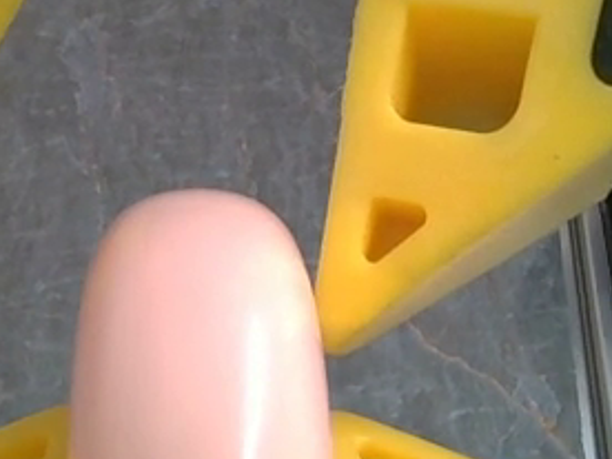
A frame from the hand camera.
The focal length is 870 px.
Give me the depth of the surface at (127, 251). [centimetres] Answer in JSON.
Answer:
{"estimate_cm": 6.7}
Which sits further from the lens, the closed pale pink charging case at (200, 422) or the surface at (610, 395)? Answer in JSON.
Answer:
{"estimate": "surface at (610, 395)"}
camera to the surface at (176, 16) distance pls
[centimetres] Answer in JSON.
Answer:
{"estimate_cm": 58.7}
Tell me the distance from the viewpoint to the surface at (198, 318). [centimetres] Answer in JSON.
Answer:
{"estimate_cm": 6.4}
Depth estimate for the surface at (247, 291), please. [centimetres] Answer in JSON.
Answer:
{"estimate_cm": 6.6}
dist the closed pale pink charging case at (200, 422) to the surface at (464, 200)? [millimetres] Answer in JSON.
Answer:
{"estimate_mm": 30}
